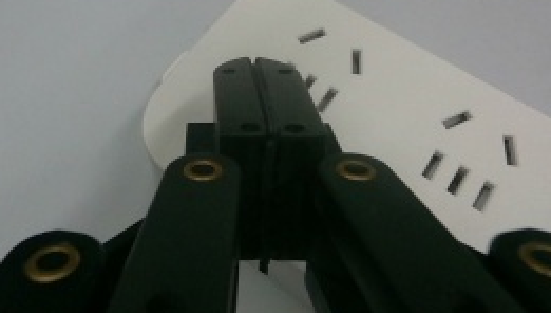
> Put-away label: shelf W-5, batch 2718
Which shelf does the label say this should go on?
Shelf W-5
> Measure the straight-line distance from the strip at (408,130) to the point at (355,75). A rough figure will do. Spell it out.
two centimetres
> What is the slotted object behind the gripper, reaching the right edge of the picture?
A white power strip
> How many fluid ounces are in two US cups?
Two US cups hold 16 US fluid ounces.
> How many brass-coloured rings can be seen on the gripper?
Four
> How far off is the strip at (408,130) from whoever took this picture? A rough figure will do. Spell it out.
twelve centimetres
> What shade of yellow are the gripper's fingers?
They aren't yellow; they're black.
